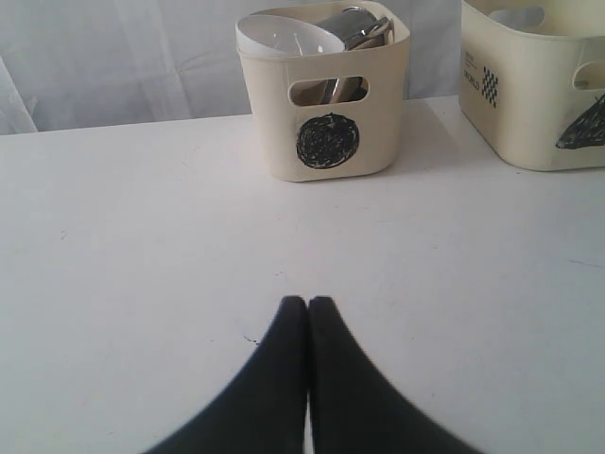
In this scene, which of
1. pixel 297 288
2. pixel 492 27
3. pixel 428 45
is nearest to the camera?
pixel 297 288

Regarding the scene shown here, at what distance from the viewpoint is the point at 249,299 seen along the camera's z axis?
0.404 m

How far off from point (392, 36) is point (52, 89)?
0.619 meters

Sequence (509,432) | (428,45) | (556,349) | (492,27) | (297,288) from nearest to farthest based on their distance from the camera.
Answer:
1. (509,432)
2. (556,349)
3. (297,288)
4. (492,27)
5. (428,45)

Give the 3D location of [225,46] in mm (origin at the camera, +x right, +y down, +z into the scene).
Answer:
(-129, -273, 801)

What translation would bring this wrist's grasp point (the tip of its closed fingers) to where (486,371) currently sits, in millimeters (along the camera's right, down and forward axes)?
(126, 82, 204)

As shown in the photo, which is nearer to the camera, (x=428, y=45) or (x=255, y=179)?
(x=255, y=179)

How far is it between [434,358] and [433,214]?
0.193m

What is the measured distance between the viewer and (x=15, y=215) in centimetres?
56.0

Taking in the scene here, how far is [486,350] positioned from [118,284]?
0.321 m

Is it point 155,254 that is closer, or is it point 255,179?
point 155,254

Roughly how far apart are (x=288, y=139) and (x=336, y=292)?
22.0 centimetres

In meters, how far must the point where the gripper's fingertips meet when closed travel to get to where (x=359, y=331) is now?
0.233

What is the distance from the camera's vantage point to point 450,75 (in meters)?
0.805

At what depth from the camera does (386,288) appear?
15.82 inches

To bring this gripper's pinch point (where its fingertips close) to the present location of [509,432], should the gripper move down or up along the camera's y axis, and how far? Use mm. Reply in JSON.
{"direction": "down", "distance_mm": 105}

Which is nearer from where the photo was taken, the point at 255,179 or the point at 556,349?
the point at 556,349

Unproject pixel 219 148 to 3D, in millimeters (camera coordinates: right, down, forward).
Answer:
(-117, -82, 672)

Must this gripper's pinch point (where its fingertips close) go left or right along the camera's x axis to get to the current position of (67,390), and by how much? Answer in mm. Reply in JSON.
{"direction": "left", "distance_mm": 169}

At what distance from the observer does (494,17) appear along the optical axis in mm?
662

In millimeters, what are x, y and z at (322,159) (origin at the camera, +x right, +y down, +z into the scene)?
(26, -55, 546)

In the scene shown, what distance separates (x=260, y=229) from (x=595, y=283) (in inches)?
12.17

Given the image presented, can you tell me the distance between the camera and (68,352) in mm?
370

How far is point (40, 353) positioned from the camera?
1.217 ft

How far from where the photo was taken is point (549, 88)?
493 mm

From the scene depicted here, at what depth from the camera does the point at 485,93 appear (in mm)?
599

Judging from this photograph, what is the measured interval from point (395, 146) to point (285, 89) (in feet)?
0.514
